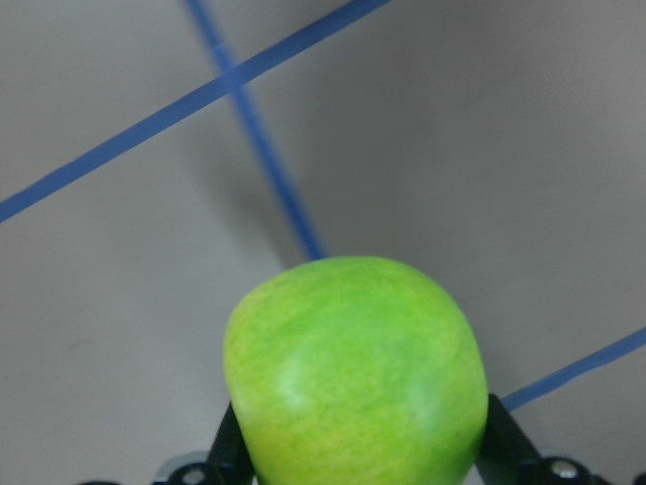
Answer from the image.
From the camera, how far is the spot at (397, 202)?
Answer: roughly 26.5 centimeters
From the camera, how far is the spot at (218, 216)?
Answer: roughly 26.6 centimeters
From the camera, how far is the spot at (48, 256)?
Answer: roughly 26.9 centimeters
From the camera, how far is the spot at (33, 251)?
Answer: roughly 26.8 centimeters
From the camera, how far is the spot at (513, 354)?
Answer: roughly 27.9 centimeters
From the camera, how far is the spot at (37, 217)?
Answer: roughly 26.5 centimeters
In this photo, does the spot at (575, 417) lie less than 50 centimeters from the point the shot was taken from? Yes or no?
Answer: yes
